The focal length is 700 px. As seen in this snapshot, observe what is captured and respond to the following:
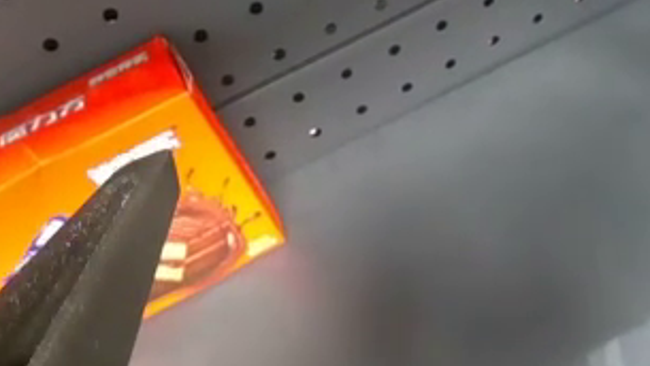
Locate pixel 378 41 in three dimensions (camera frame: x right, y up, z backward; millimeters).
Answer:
(24, 61, -306)

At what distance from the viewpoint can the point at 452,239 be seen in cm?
29.5

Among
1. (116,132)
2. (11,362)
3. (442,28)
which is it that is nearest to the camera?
(11,362)

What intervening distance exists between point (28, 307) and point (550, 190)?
0.812ft

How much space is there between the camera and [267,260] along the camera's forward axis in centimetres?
31.3

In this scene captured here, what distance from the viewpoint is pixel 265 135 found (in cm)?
31.6

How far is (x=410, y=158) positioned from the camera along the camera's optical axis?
0.328 meters

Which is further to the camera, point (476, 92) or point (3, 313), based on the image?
point (476, 92)

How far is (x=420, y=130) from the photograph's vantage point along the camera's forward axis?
1.103 ft

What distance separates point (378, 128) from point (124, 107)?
5.36 inches

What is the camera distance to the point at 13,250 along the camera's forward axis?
252 millimetres

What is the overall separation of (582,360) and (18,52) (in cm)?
22.7

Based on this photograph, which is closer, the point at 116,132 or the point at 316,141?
the point at 116,132

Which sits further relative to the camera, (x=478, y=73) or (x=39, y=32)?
(x=478, y=73)

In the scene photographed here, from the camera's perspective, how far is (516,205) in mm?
297

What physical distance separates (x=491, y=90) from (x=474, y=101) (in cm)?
1.1

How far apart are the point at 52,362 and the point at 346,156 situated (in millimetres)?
260

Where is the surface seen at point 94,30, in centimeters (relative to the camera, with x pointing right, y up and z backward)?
(-7.9, 5.3, -25.8)

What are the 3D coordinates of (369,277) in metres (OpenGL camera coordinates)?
(0.020, -0.040, -0.294)

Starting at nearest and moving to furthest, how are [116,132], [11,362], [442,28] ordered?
[11,362], [116,132], [442,28]

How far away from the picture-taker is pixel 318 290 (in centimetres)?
29.7

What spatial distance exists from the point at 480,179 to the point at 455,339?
0.258 feet

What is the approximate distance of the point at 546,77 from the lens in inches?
13.28
